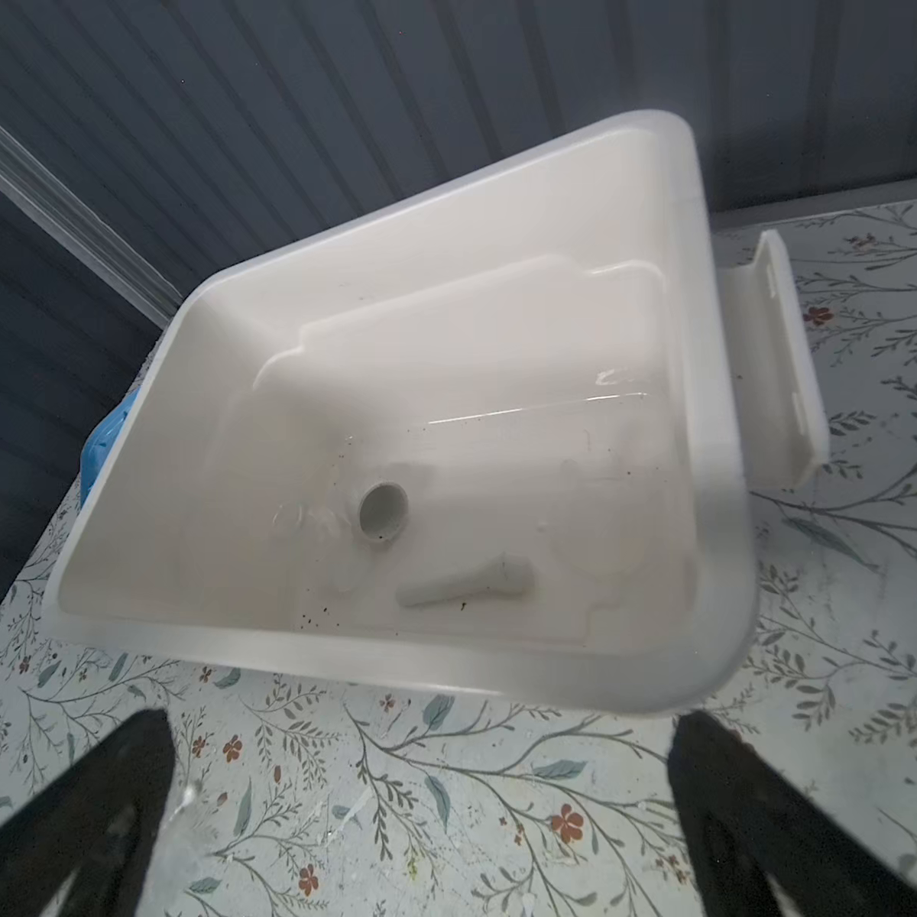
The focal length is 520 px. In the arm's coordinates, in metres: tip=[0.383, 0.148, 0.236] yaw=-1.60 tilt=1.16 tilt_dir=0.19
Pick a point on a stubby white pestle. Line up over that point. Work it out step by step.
Stubby white pestle: at (507, 578)
Going straight down, the gripper lands at: (615, 809)
Gap right in the image ≈ -0.043 m
Gap up in the image ≈ 0.121 m
Image right, in the arm's axes = (cos(yaw), sin(yaw)) = (cos(-1.60), sin(-1.60)) = (-0.029, -1.000)
Image up, in the arm's axes = (-sin(yaw), cos(yaw)) = (1.000, -0.029)
Move = gap right · image right + gap up · image up = -0.043 · (-0.029, -1.000) + 0.121 · (1.000, -0.029) = (0.122, 0.039) m
Goal = tip + move = (0.383, 0.148) + (0.122, 0.039) = (0.505, 0.187) m
Length of the move = √(0.122² + 0.039²) = 0.128 m
Lined up already (within 0.02 m)? 0.128 ≥ 0.02, so no
